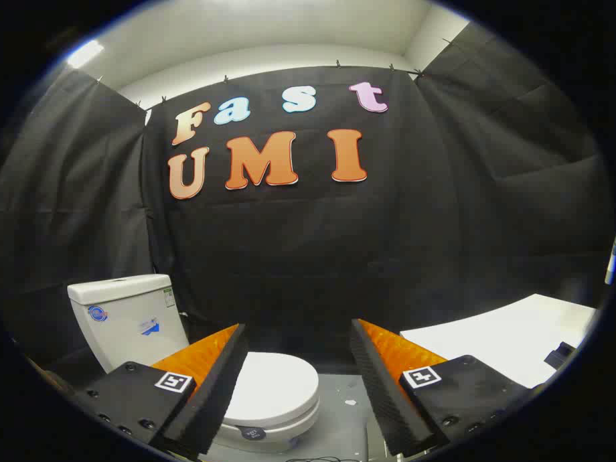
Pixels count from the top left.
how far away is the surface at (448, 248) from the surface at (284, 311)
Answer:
As the crow flies, the surface at (284, 311) to the surface at (448, 248) is 93.8 cm.
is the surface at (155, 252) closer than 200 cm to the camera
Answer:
Yes.
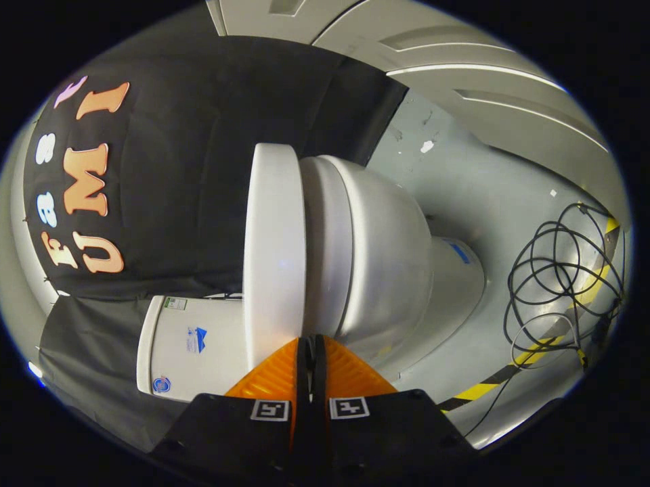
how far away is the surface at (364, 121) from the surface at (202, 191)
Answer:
As the crow flies, the surface at (202, 191) to the surface at (364, 121) is 81.3 cm.
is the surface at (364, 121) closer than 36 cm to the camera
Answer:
No.
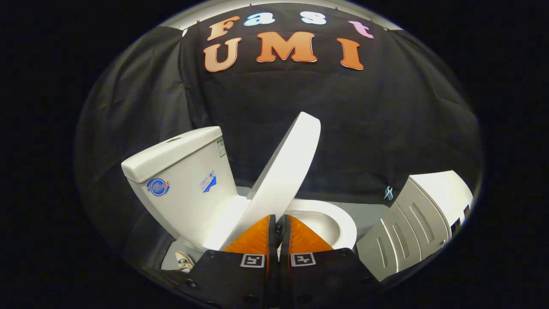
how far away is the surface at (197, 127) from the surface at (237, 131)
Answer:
As the crow flies, the surface at (237, 131) to the surface at (197, 127) is 42.5 cm.
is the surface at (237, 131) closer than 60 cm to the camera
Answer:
No.
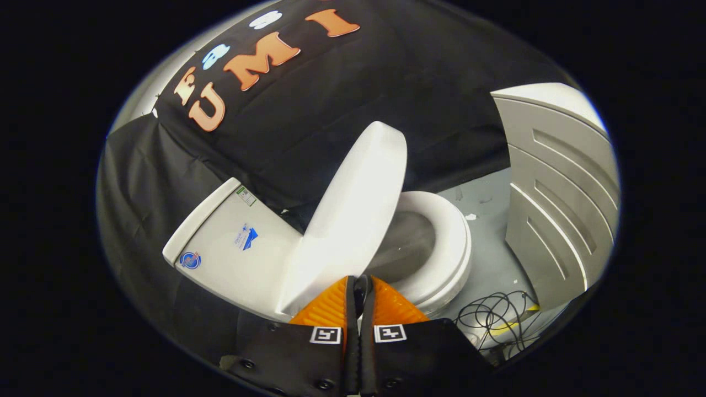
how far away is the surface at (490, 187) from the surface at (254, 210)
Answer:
As the crow flies, the surface at (254, 210) to the surface at (490, 187) is 113.0 cm.
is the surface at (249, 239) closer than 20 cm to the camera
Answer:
No.
